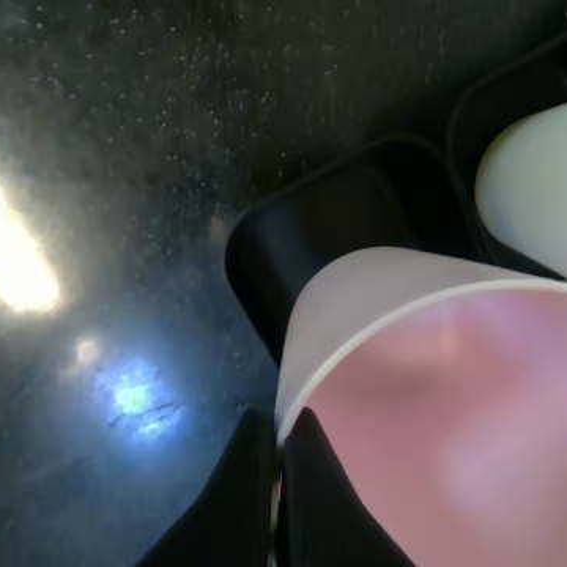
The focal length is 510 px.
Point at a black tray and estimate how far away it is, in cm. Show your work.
Pixel: (378, 199)
Edges: (236, 294), (453, 189)
Size in pixels = √((453 - 236)² + (294 - 189)²) = 241 px
Actual size ≈ 10.3 cm
Distance = focal length × actual size / size in pixels = 510 × 10.3 / 241 = 21.8 cm
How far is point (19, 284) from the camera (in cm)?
20.7
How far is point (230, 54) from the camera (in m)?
0.204
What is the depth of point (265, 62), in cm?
20.7
